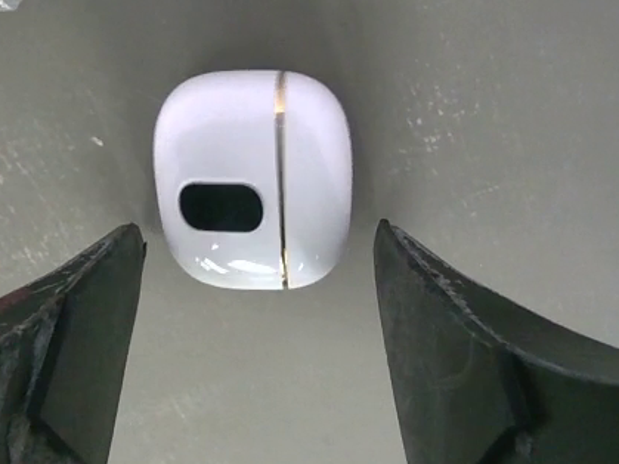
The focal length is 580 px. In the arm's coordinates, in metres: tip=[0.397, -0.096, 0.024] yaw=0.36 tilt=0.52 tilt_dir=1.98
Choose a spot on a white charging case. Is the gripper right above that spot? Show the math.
White charging case: pixel (251, 142)
Going straight down, the gripper lands at: (258, 237)
Offset right in the image ≈ -0.002 m
Offset up in the image ≈ 0.032 m
Image right, in the arm's axes = (cos(yaw), sin(yaw)) = (cos(0.36), sin(0.36)) = (0.936, 0.352)
Image up, in the arm's axes = (-sin(yaw), cos(yaw)) = (-0.352, 0.936)
Move = offset right * image right + offset up * image up = -0.002 * (0.936, 0.352) + 0.032 * (-0.352, 0.936) = (-0.013, 0.029) m
Goal = tip + move = (0.397, -0.096) + (-0.013, 0.029) = (0.384, -0.067) m
Distance to move = sqrt((-0.013)^2 + 0.029^2) = 0.032 m
Lined up (within 0.02 m)? 0.032 >= 0.02, so no
